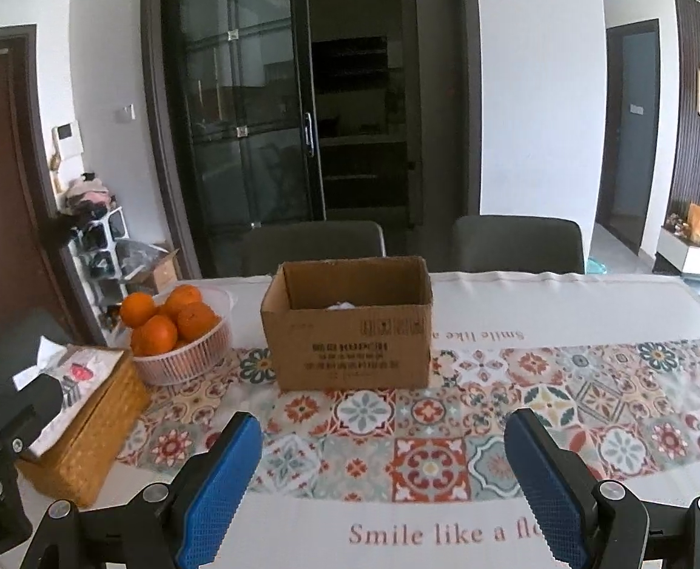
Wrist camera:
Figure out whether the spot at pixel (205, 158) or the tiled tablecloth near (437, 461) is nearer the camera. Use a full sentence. Comparing how far the tiled tablecloth near (437, 461) and the spot at pixel (205, 158) are from the camera, the nearer is the tiled tablecloth near (437, 461).
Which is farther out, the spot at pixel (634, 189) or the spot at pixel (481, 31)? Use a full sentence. From the camera's viewpoint, the farther of the spot at pixel (634, 189) and the spot at pixel (481, 31) is the spot at pixel (634, 189).
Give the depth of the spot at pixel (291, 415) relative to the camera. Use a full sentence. The z-distance from the camera to the spot at pixel (291, 415) is 0.52 m.
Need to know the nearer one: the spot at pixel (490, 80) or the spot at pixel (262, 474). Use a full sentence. Of the spot at pixel (490, 80) and the spot at pixel (262, 474), the camera is closer to the spot at pixel (262, 474).
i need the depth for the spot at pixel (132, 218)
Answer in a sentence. The distance between the camera and the spot at pixel (132, 218) comes out to 1.83 m.
